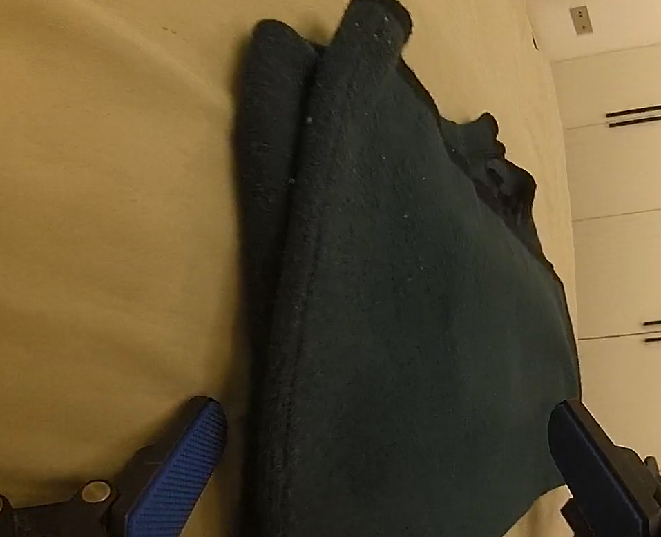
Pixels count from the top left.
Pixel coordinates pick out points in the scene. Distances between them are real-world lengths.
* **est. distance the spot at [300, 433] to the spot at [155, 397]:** 1.6 inches
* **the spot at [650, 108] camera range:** 54.6 inches
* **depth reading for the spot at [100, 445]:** 3.1 inches
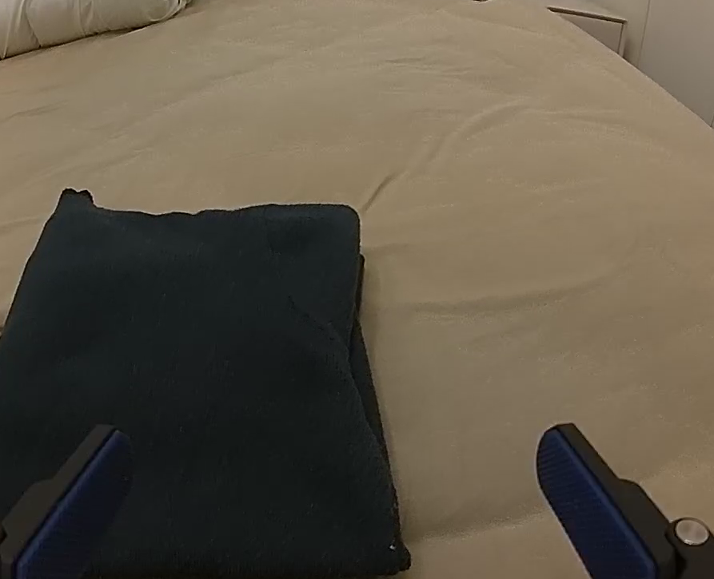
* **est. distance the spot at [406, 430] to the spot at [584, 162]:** 14.1 inches
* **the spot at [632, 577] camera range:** 2.6 inches
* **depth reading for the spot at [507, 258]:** 13.7 inches
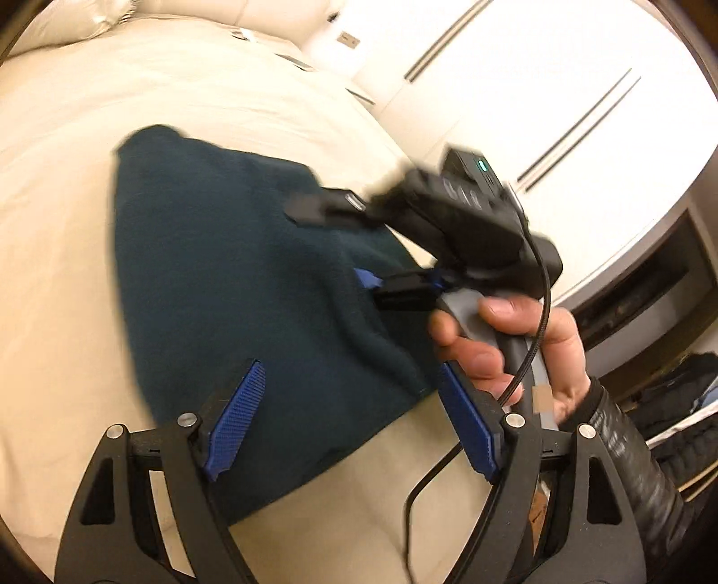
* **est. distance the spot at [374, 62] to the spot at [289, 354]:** 78.0 inches
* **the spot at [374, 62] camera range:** 54.6 inches
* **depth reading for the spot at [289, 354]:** 6.6 inches
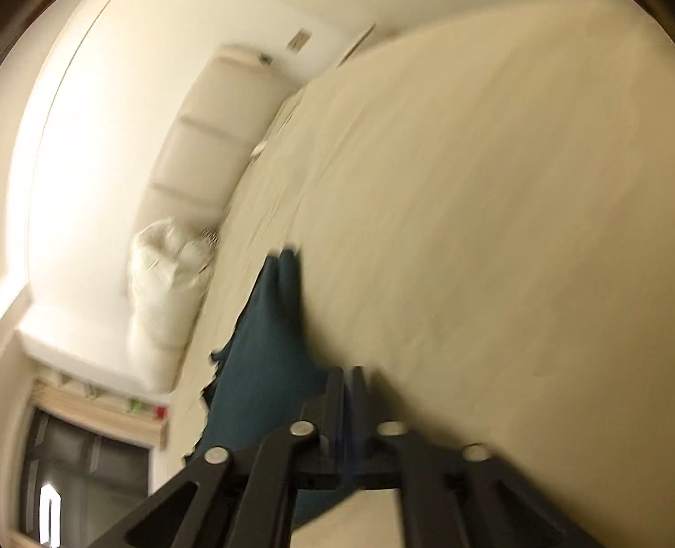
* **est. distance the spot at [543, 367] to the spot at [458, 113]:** 6.1 inches
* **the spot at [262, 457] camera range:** 2.4 inches
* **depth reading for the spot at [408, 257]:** 5.4 inches
